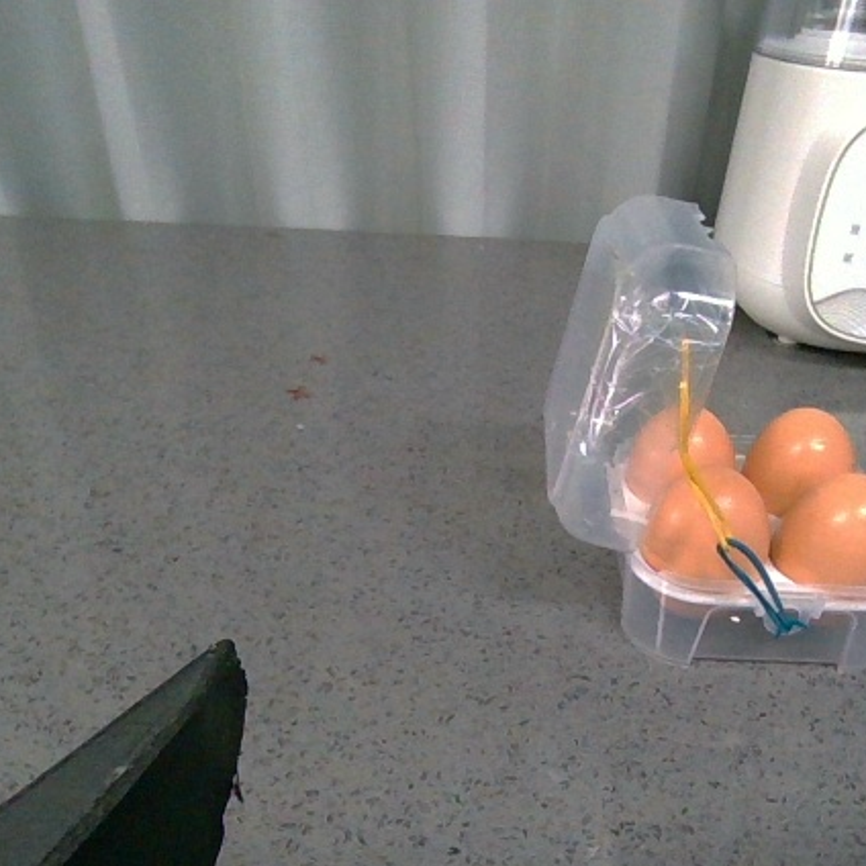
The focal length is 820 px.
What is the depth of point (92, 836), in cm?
6.9
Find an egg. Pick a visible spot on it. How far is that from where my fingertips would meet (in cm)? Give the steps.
Where the fingertips would meet: pixel (572, 672), depth ≈ 10.2 cm
Egg: pixel (840, 538), depth ≈ 25.7 cm
Ahead = object depth − fingertip depth = 25.7 − 10.2 = 15.5 cm
Right of the fingertips ≈ 9.8 cm
Down from the fingertips ≈ -0.9 cm
Straight-line distance = √(ahead² + right² + down²) = √(15.5² + 9.8² + (-0.9)²) = 18.4 cm
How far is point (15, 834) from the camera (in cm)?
6.7
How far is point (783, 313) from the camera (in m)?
0.519
